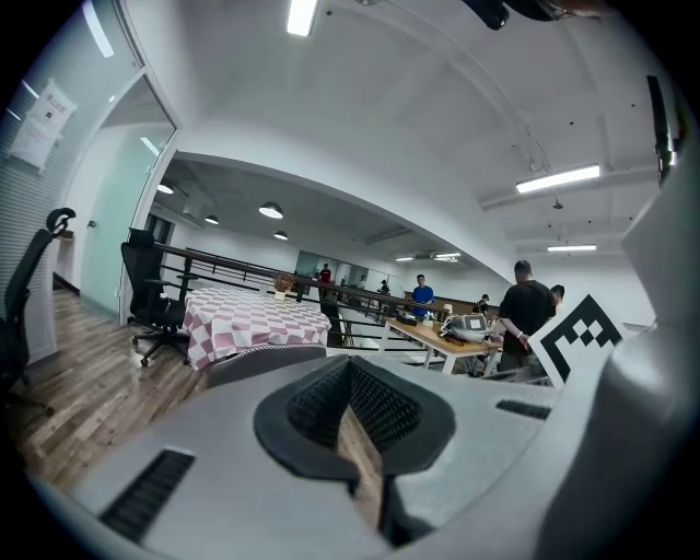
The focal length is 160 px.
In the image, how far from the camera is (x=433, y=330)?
161.3 cm

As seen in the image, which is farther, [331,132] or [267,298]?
[331,132]

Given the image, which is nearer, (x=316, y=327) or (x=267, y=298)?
(x=316, y=327)

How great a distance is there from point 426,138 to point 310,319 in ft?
10.763

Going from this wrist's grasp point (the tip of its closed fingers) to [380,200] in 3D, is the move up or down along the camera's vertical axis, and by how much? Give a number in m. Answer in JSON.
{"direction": "up", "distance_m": 1.095}

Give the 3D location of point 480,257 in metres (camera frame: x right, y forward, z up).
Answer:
(2.929, 3.064, 0.438)

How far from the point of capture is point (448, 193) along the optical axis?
267.4 cm

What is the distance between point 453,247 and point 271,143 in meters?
3.311

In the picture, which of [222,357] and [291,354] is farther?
[222,357]

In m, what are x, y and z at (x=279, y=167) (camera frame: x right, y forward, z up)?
(-0.791, 1.611, 1.261)

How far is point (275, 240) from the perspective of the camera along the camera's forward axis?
217.01 inches

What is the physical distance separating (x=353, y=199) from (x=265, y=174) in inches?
45.57

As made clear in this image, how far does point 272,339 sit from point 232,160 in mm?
2030

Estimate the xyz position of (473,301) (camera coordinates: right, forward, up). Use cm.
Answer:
(471.3, 533.6, -91.0)

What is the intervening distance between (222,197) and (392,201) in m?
5.621

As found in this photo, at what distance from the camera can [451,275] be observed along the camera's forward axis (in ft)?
20.141

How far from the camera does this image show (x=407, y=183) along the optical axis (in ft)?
7.542

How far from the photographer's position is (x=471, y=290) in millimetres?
5462

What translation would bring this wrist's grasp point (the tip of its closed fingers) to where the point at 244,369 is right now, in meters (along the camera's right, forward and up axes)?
(-0.294, 0.265, -0.200)

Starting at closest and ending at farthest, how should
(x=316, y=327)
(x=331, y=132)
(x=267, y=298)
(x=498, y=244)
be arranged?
(x=316, y=327) < (x=267, y=298) < (x=331, y=132) < (x=498, y=244)

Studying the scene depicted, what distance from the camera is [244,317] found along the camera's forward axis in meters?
0.756

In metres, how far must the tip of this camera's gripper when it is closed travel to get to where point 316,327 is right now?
0.895

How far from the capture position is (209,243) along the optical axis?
4.607 meters

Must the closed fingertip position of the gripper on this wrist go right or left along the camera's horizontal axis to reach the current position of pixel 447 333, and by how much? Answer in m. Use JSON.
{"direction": "right", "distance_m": 0.925}

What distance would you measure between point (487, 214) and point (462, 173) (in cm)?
139.6

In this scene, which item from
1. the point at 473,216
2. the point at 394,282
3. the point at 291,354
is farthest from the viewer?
the point at 394,282

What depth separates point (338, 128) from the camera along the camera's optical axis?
6.130 feet
